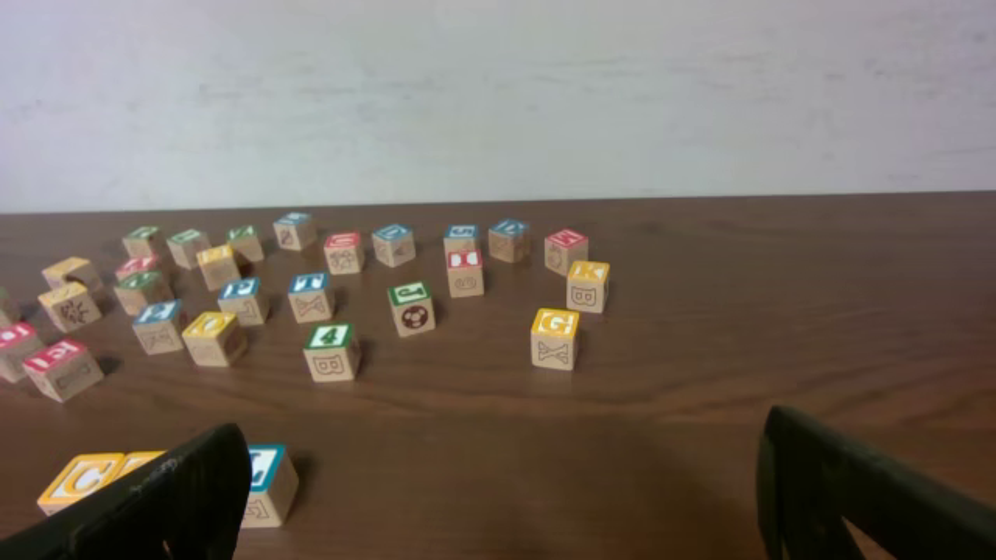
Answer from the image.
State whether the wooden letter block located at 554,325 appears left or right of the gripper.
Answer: Right.
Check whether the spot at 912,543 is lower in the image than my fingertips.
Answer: Yes.
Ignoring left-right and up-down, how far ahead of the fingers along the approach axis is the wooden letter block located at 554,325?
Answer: 0.232 m.
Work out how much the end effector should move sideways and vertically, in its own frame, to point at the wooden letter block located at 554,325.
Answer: Right by 0.041 m, down by 0.104 m.
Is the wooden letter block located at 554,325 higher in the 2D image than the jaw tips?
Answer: Yes.
